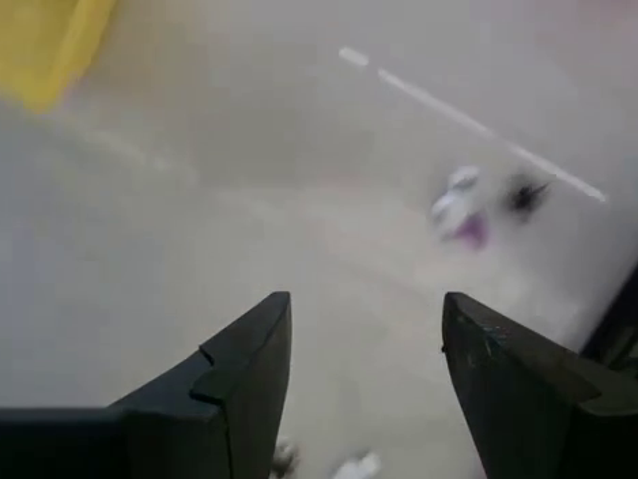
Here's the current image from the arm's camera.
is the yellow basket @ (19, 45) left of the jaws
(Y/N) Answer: Y
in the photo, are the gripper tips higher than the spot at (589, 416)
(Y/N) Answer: Y
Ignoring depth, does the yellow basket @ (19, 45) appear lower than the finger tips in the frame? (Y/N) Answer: N
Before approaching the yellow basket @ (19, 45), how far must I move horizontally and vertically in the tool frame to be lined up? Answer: left 15.4 centimetres, up 7.0 centimetres
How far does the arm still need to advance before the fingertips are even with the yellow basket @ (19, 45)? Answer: about 12.1 centimetres
